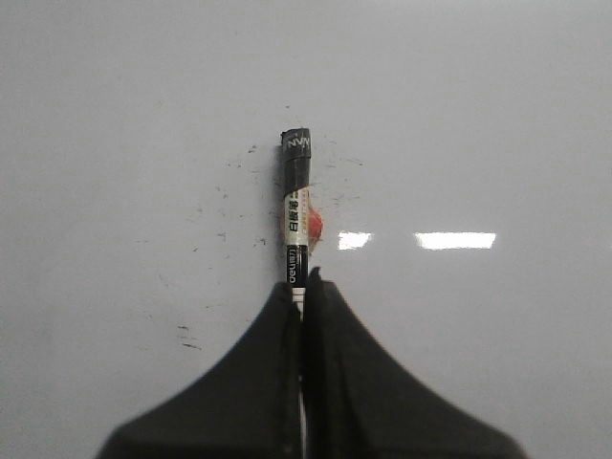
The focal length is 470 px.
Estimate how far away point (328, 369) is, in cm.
8.3
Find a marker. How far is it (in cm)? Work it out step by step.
Location: (296, 139)
Edges: (284, 219), (308, 219)
Apparent span = 308 - 284 = 24 px
Actual span ≈ 1.6 cm
Distance from the camera = focal length * actual span / apparent span = 470 * 1.6 / 24 = 31.3 cm
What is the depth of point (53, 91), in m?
0.351
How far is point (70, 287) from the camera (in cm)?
33.2
